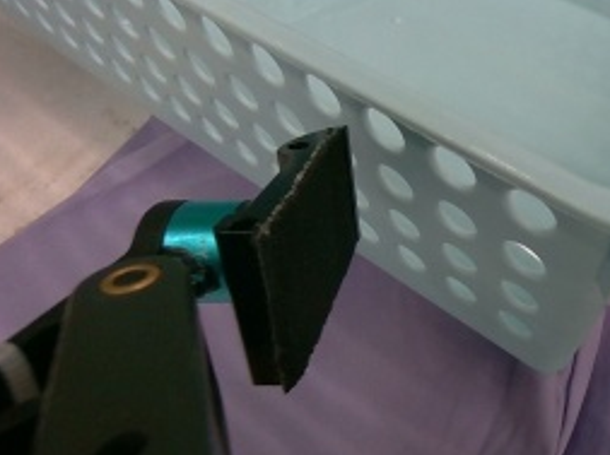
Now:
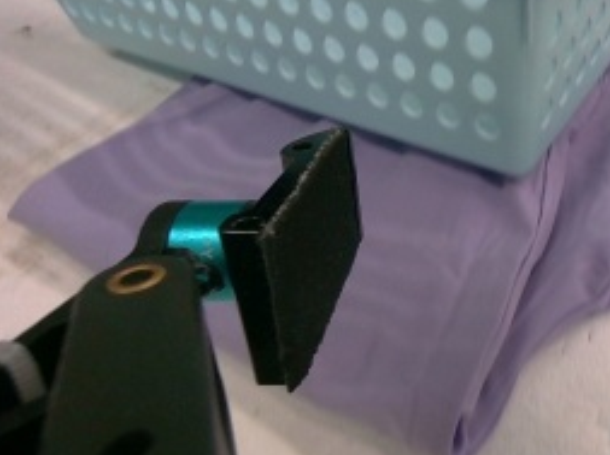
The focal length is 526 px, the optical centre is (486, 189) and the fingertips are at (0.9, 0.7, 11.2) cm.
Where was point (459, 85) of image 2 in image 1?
[484, 275]
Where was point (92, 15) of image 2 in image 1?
[26, 10]
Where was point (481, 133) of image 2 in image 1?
[506, 324]
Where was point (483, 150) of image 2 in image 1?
[505, 337]
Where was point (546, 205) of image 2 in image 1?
[573, 397]
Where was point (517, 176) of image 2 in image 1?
[540, 375]
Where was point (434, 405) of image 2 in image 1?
out of view
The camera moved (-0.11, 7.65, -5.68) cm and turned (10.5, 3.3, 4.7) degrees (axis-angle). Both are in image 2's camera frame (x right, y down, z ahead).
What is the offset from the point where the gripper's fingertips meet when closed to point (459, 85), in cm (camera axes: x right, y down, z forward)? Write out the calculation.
In image 1: (484, 275)
Lens distortion: small
With the camera's turn undone = (484, 275) rotated by (-10.5, -3.3, -4.7) degrees = (464, 380)
Parallax in y = 380 − 85 = 295 px
Pixels from centre = 380 − 189 = 191 px
Depth = (focal length × move down − pixels from centre × move ahead) / parallax = (526 × 7.65 − 191 × (-5.68)) / 295 = (4023.9 − (-1084.88)) / 295 = 5108.78 / 295 = 17.3 cm
Right of the camera = (x − centre x) × depth / focal length = (459 − 486) × 17.3 / 526 = -0.9 cm
Down from the camera = (y − centre y) × depth / focal length = (85 − 189) × 17.3 / 526 = -3.4 cm
Offset = (right, down, depth) − fingertips = (-0.9, -3.4, 17.3) − (0.9, 0.7, 11.2) = (-1.8, -4.1, 6.1) cm
If I closed now, would that point be between the fingertips? no
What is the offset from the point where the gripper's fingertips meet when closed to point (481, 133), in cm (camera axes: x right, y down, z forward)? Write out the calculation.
In image 1: (506, 324)
Lens distortion: small
With the camera's turn undone = (506, 324) rotated by (-10.5, -3.3, -4.7) degrees = (492, 432)
Parallax in y = 432 − 133 = 299 px
Pixels from centre = 432 − 189 = 243 px
Depth = (focal length × move down − pixels from centre × move ahead) / parallax = (526 × 7.65 − 243 × (-5.68)) / 299 = (4023.9 − (-1380.24)) / 299 = 5404.14 / 299 = 18.1 cm
Right of the camera = (x − centre x) × depth / focal length = (481 − 486) × 18.1 / 526 = -0.2 cm
Down from the camera = (y − centre y) × depth / focal length = (133 − 189) × 18.1 / 526 = -1.9 cm
Offset = (right, down, depth) − fingertips = (-0.2, -1.9, 18.1) − (0.9, 0.7, 11.2) = (-1.1, -2.6, 6.9) cm
If I closed now, would that point be between the fingertips? no
